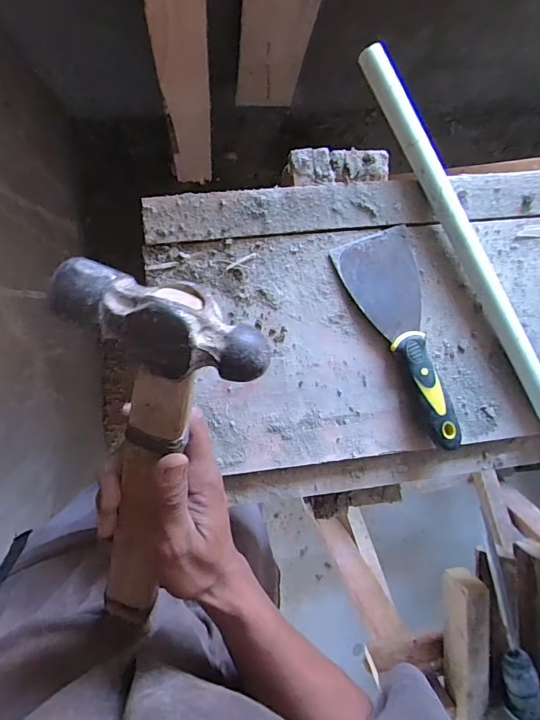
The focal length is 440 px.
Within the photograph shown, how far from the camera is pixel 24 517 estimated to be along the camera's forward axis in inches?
29.95

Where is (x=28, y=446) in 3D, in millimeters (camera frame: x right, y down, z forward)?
(-434, 155, 795)

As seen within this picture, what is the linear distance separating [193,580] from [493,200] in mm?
396

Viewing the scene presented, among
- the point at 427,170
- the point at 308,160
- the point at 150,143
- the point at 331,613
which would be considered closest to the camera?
the point at 427,170

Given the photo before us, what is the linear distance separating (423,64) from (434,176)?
1150 mm

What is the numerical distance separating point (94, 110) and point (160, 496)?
1.212 metres

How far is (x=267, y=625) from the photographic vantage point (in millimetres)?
322

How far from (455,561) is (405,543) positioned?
0.162 meters

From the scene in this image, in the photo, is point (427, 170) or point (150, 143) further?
point (150, 143)

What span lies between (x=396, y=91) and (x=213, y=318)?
280 millimetres

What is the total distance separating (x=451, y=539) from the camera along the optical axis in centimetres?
120.8

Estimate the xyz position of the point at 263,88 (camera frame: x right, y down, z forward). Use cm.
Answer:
(-1.4, -62.9, 102.4)

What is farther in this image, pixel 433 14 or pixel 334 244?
pixel 433 14

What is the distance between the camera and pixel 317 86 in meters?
1.255

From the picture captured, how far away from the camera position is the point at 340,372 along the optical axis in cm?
39.6

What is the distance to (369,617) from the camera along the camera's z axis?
2.642ft

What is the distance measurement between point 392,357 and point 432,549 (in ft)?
3.596

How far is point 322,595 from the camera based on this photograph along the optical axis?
1.451 meters

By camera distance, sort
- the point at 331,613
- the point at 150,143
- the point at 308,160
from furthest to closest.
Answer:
the point at 331,613, the point at 150,143, the point at 308,160

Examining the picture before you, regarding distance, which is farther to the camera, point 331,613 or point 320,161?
point 331,613

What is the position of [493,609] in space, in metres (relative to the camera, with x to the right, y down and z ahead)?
(0.313, 0.348, 0.618)

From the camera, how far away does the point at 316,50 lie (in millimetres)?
1218

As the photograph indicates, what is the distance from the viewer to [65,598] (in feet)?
1.472
